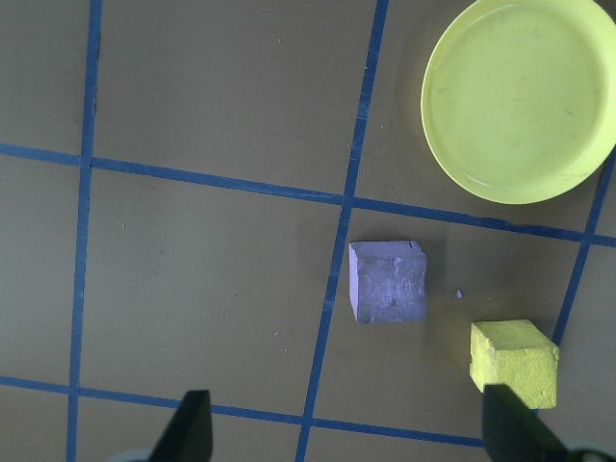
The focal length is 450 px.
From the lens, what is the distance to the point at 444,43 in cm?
37.9

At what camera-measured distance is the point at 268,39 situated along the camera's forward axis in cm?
38.7

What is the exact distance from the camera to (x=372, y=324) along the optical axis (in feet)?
1.476

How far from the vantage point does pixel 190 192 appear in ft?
1.367

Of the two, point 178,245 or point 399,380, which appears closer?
point 178,245

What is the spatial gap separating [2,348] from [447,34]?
1.708 ft

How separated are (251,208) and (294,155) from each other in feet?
0.210

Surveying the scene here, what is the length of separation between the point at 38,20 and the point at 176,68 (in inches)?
4.86

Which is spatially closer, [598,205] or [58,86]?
[58,86]

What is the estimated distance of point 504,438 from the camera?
0.128m

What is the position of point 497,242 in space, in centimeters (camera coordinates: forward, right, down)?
(43.2, 18.0, 1.1)

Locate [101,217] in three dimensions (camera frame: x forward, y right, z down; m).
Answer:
(0.421, -0.199, -0.013)

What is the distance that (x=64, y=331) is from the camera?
0.447 m

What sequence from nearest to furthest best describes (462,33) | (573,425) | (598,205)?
1. (462,33)
2. (598,205)
3. (573,425)

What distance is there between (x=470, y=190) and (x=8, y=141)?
0.421m

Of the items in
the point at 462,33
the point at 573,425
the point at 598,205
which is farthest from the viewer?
the point at 573,425

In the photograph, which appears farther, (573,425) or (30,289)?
(573,425)

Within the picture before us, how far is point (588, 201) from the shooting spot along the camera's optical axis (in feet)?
1.391

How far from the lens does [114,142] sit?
1.329 ft

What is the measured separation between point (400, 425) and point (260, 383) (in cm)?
15.8

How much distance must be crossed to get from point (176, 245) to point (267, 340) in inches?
5.15

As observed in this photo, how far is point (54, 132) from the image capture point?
40.2 centimetres

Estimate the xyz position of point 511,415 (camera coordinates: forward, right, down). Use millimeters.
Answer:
(124, 56, 52)
